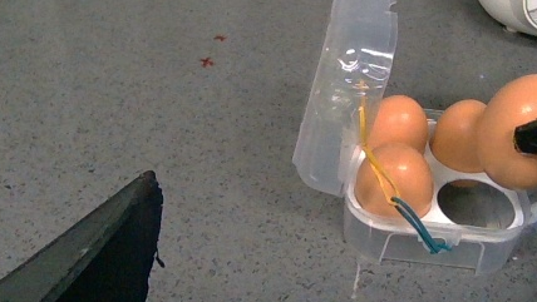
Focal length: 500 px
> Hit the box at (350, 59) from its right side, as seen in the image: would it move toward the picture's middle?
yes
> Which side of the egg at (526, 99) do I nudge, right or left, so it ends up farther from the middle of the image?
left
